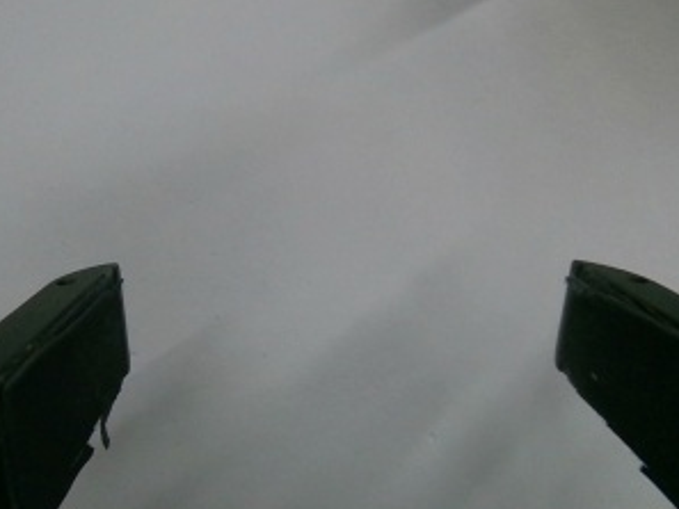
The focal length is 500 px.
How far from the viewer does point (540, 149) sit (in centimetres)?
16.5

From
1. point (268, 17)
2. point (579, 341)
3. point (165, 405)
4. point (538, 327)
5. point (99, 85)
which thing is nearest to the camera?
point (579, 341)

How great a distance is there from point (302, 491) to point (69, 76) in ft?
0.483

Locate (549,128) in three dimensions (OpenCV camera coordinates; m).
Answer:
(0.069, -0.042, 0.171)

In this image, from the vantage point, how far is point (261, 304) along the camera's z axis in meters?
0.125

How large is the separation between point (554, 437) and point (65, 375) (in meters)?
0.105

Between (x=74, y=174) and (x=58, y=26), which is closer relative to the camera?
(x=74, y=174)

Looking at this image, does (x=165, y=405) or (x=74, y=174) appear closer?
(x=165, y=405)

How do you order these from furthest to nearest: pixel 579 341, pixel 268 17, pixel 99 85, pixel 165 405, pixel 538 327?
1. pixel 268 17
2. pixel 99 85
3. pixel 538 327
4. pixel 165 405
5. pixel 579 341

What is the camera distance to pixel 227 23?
0.589 ft

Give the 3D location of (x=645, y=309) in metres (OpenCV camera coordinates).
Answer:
(0.044, 0.008, 0.075)

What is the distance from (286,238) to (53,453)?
0.083 metres

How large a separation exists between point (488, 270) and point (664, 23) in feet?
0.487

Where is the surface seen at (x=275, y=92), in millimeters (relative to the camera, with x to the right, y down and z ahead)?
(-22, -54, 164)

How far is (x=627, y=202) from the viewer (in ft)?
0.519

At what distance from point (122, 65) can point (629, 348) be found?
16.4 centimetres

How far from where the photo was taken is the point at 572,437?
11.9 centimetres

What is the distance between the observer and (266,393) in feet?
0.373

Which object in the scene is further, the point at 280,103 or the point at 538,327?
the point at 280,103

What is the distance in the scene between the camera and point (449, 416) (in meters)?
0.117

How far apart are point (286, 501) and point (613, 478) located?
0.237ft

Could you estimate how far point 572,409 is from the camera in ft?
0.400

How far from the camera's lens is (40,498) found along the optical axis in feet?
0.194
